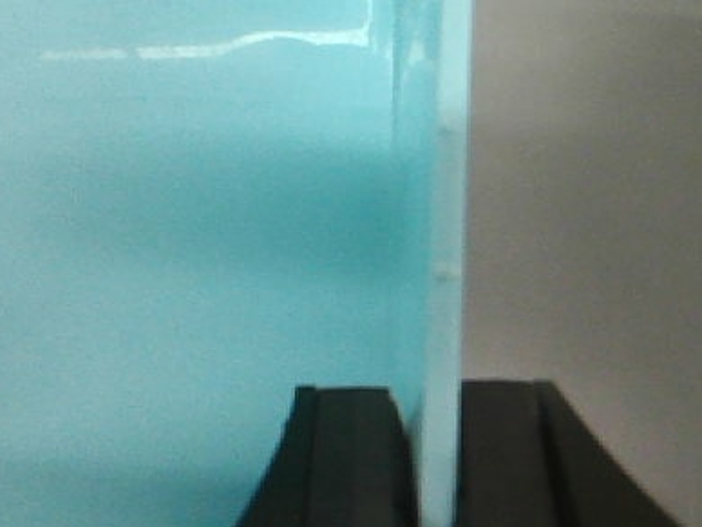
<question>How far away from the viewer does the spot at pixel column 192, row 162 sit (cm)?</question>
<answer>21.8 cm.</answer>
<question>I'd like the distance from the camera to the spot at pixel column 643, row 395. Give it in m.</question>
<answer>1.319 m.</answer>
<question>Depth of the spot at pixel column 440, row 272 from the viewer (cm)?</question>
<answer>12.0 cm.</answer>
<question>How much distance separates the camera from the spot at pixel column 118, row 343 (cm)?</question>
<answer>22.1 cm.</answer>
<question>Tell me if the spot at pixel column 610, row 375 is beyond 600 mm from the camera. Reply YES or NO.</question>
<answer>YES.</answer>
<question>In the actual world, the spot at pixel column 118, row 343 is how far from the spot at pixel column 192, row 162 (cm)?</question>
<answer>4.7 cm.</answer>
